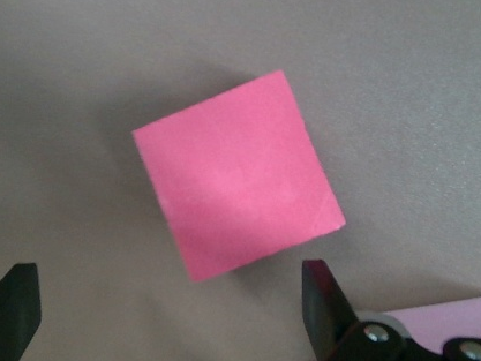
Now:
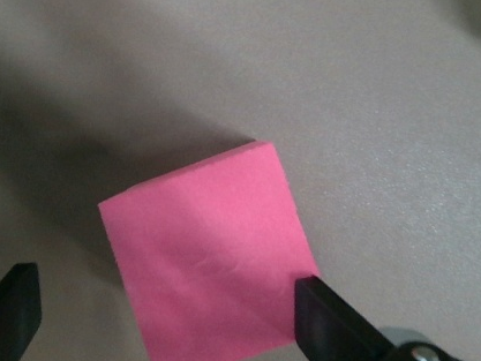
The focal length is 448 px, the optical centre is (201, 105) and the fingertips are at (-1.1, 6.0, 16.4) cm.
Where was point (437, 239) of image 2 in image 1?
[438, 134]
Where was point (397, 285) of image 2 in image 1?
[403, 178]
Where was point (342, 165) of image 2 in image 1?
[344, 75]
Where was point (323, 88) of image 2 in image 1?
[322, 7]
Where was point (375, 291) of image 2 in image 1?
[383, 186]
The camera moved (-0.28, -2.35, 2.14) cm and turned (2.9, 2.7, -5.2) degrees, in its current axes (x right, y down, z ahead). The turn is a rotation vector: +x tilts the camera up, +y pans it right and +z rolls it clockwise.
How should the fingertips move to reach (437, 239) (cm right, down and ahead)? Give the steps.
In image 1: (438, 134)
Lens distortion: small
Without the rotation = (438, 134) rotated by (-2.9, -2.7, 5.2) degrees = (408, 176)
Disparity in y = 176 - 239 = -63 px
Pixels from centre = 176 - 105 = 71 px
Depth = (focal length * move down - pixels from centre * move ahead) / disparity = (448 * (-2.35) - 71 * 2.14) / (-63) = (-1052.8 - 151.94) / (-63) = -1204.74 / (-63) = 19.1 cm
Right of the camera ≈ 10.3 cm
Down from the camera ≈ 5.7 cm
From the fingertips = (right, down, depth) - fingertips = (10.3, 5.7, 19.1) - (-1.1, 6.0, 16.4) = (11.4, -0.3, 2.7) cm
If I closed now, would that point be between the fingertips? no
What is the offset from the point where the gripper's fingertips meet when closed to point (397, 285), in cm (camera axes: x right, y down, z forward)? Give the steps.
In image 1: (403, 178)
Lens distortion: small
Without the rotation = (403, 178) rotated by (-2.9, -2.7, 5.2) degrees = (372, 217)
Disparity in y = 217 - 285 = -68 px
Pixels from centre = 217 - 105 = 112 px
Depth = (focal length * move down - pixels from centre * move ahead) / disparity = (448 * (-2.35) - 112 * 2.14) / (-68) = (-1052.8 - 239.68) / (-68) = -1292.48 / (-68) = 19.0 cm
Right of the camera = (x - centre x) * depth / focal length = (397 - 201) * 19.0 / 448 = 8.3 cm
Down from the camera = (y - centre y) * depth / focal length = (285 - 105) * 19.0 / 448 = 7.6 cm
From the fingertips = (right, down, depth) - fingertips = (8.3, 7.6, 19.0) - (-1.1, 6.0, 16.4) = (9.4, 1.6, 2.6) cm
If I closed now, would that point be between the fingertips? no
